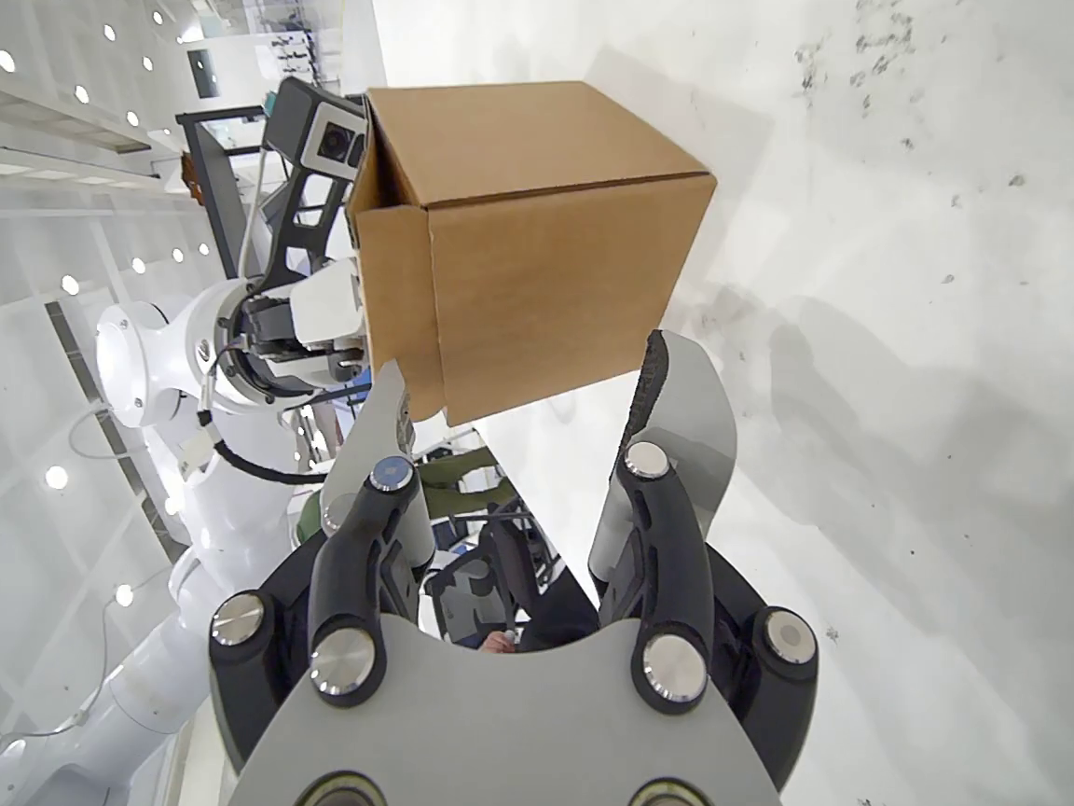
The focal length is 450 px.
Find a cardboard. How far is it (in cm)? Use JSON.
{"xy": [525, 227], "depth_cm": 10.5}
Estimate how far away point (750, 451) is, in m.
0.131
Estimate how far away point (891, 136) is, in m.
0.076
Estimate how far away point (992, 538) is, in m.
0.074
